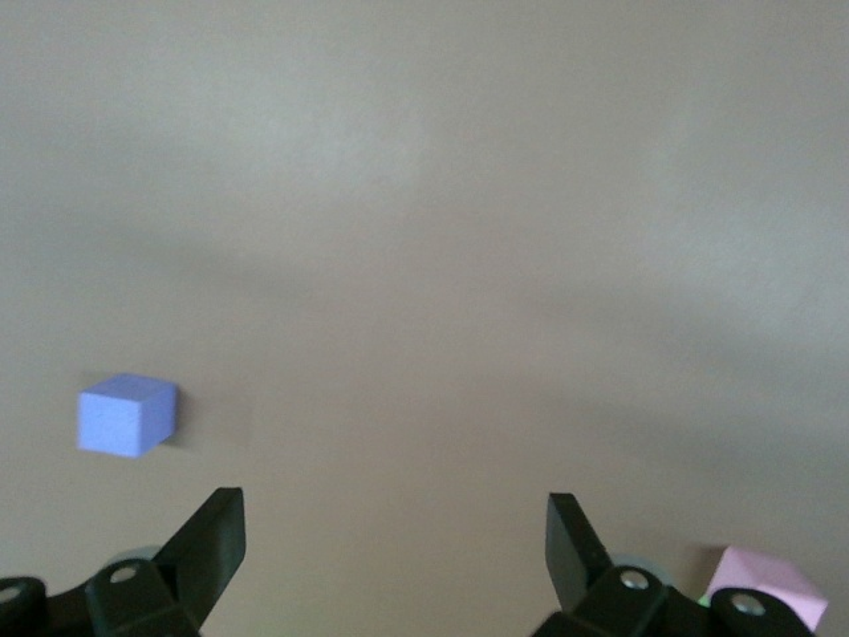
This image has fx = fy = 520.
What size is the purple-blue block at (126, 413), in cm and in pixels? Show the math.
Physical size ≈ 8.4 cm
Edges: (124, 456), (129, 374)
Apparent size = √((129 - 124)² + (456 - 374)²) = 82 px
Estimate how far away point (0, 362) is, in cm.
54.8
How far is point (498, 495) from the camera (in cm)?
52.3
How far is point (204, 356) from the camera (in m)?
0.524
